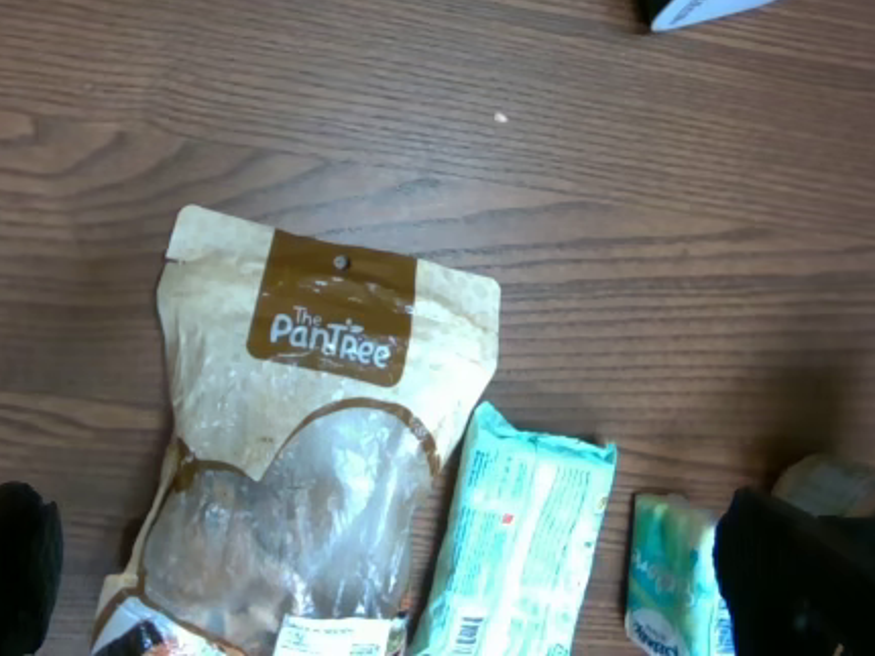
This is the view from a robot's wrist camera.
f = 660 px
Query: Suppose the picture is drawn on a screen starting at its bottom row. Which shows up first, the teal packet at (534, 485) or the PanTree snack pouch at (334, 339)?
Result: The teal packet
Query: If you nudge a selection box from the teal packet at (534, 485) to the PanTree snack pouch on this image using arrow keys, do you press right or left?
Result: Left
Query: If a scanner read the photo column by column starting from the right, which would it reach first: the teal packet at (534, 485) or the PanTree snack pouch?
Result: The teal packet
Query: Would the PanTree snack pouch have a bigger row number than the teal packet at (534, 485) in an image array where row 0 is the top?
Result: No
